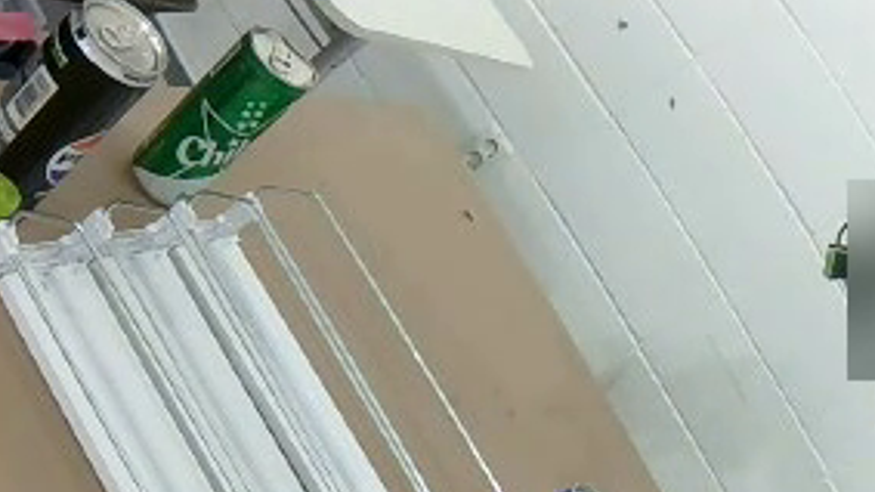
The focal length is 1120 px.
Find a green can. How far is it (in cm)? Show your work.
Pixel: (261, 75)
Endpoints: (191, 89), (246, 144)
Size in the image = sqrt((246 - 191)**2 + (144 - 89)**2) = 78 px
Physical size ~ 4.8 cm
Depth = focal length * physical size / size in the image = 1120 * 4.8 / 78 = 68.9 cm
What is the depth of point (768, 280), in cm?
185.1
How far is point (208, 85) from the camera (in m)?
0.668
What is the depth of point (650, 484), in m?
1.094
